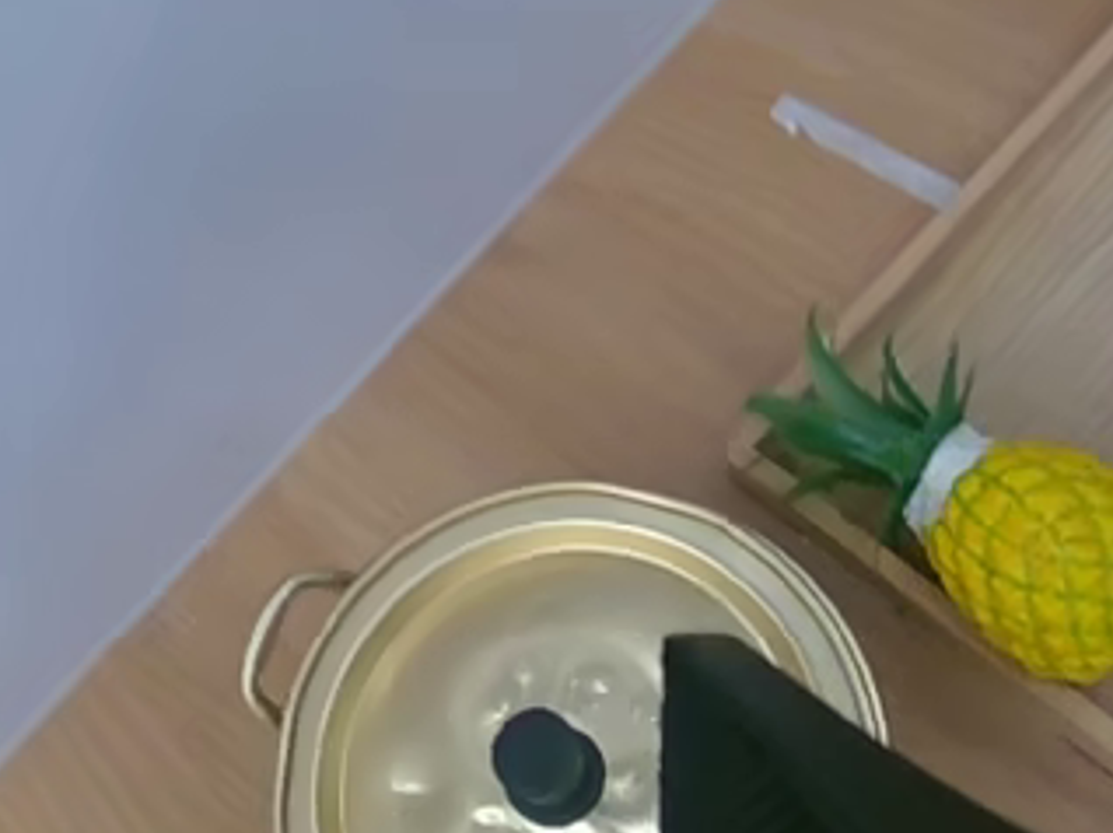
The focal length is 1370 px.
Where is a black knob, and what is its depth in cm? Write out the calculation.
Pixel: (551, 768)
Opposite edges: (512, 801), (581, 732)
Span in the image = √((581 − 512)² + (801 − 732)²) = 98 px
True span ≈ 2.5 cm
Distance from the camera = focal length × true span / span in the image = 1370 × 2.5 / 98 = 34.9 cm
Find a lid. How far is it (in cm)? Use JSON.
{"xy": [467, 827], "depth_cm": 37.8}
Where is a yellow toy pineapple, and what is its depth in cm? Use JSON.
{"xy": [1058, 551], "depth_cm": 35.9}
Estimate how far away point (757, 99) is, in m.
0.543
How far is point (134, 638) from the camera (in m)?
0.545
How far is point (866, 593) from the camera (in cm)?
44.0
